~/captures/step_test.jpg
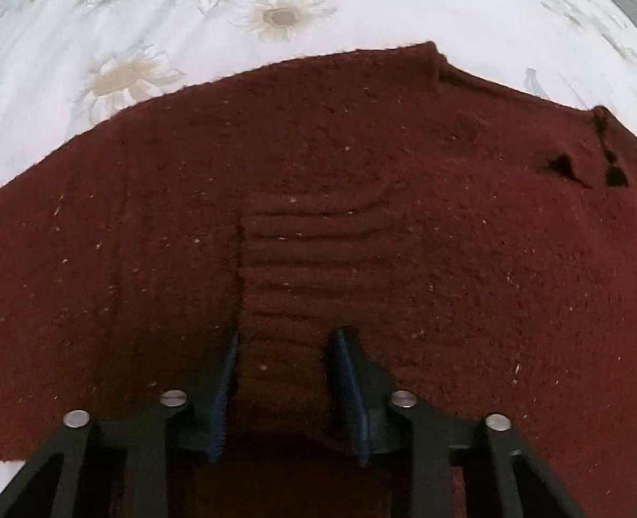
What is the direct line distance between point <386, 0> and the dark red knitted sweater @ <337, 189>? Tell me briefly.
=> About 0.194 m.
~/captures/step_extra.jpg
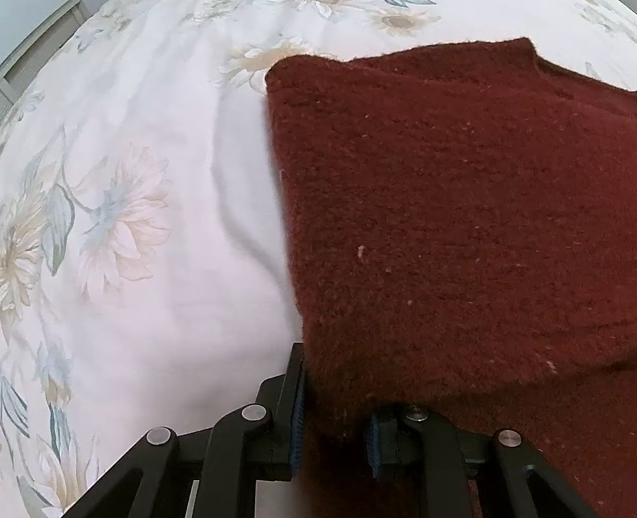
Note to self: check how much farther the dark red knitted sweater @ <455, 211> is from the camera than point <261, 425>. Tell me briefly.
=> Around 0.040 m deeper.
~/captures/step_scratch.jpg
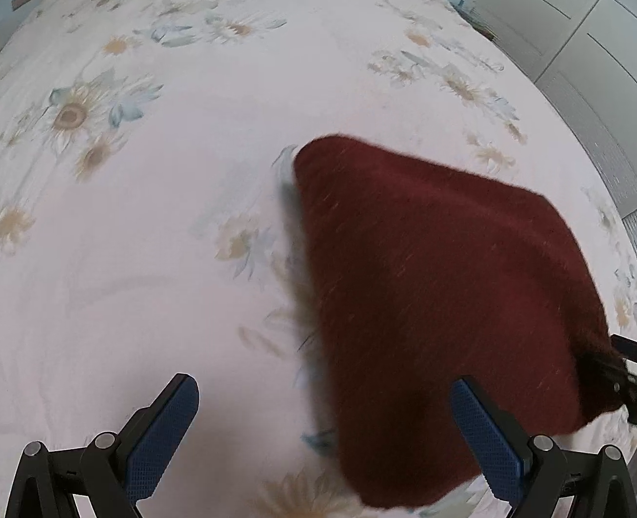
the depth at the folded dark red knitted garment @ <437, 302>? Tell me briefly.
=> Its depth is about 0.148 m.
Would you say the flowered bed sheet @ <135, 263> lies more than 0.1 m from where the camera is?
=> Yep
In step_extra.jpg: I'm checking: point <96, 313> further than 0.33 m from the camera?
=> Nope
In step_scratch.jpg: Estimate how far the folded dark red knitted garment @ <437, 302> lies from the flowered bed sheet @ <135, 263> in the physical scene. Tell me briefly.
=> Just about 0.202 m.
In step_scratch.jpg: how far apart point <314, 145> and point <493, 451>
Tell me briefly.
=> Roughly 0.196 m in a straight line.
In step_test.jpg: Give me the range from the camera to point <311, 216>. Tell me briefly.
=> 0.128 m.
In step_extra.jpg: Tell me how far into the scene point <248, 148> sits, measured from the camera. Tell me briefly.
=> The camera is 0.159 m from point <248, 148>.
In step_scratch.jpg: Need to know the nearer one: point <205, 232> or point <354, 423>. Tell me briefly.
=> Point <354, 423> is closer to the camera.
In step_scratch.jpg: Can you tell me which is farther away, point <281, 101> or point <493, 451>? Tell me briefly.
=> Point <281, 101> is more distant.
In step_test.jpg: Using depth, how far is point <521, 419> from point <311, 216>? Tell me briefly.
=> 0.127 m or so.
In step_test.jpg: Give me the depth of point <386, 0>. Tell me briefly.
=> Point <386, 0> sits about 0.199 m away.
